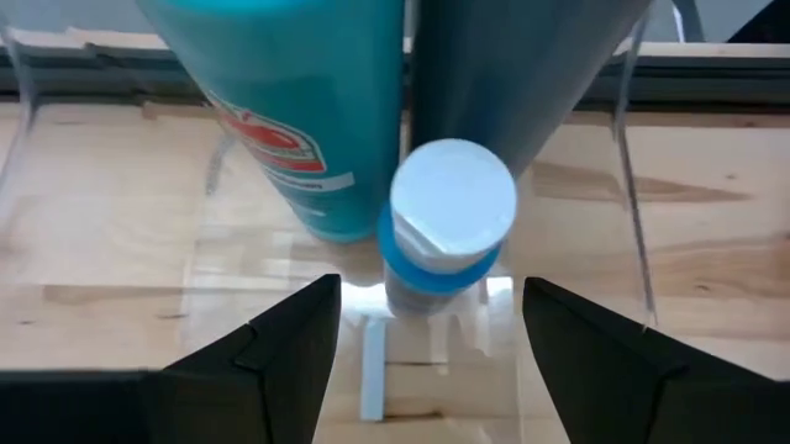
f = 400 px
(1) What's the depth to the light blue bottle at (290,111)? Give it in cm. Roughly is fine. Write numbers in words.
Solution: eight centimetres
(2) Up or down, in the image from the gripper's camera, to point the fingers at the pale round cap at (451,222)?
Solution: up
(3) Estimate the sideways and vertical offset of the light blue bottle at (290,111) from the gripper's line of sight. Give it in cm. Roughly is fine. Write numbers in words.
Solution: three centimetres left / five centimetres up
